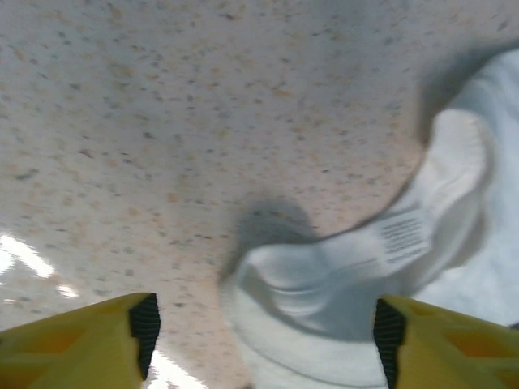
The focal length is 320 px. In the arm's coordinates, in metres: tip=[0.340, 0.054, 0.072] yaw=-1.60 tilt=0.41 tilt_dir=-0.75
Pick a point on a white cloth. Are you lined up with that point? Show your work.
White cloth: at (298, 301)
Going straight down, the gripper lands at: (229, 245)
Error right in the picture ≈ 0.036 m
Error up in the picture ≈ -0.035 m
Picture right, in the arm's axes = (cos(yaw), sin(yaw)) = (cos(-1.60), sin(-1.60)) = (-0.029, -1.000)
Picture up, in the arm's axes = (-sin(yaw), cos(yaw)) = (1.000, -0.029)
Move = error right × picture right + error up × picture up = 0.036 × (-0.029, -1.000) + (-0.035) × (1.000, -0.029) = (-0.036, -0.035) m
Target = tip + move = (0.340, 0.054) + (-0.036, -0.035) = (0.304, 0.019) m
Distance to move = √((-0.036)² + (-0.035)²) = 0.050 m
Lined up (within 0.02 m)? 0.050 ≥ 0.02, so no
